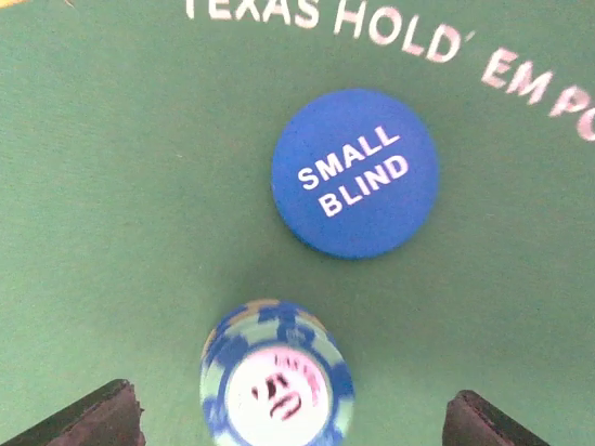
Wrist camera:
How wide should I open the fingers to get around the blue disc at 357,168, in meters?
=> Roughly 0.048 m.
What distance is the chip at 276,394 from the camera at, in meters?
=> Somewhere near 0.111 m.
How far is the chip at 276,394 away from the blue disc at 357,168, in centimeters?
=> About 6.6 cm apart.
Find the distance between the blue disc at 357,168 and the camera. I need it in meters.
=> Maybe 0.122 m.
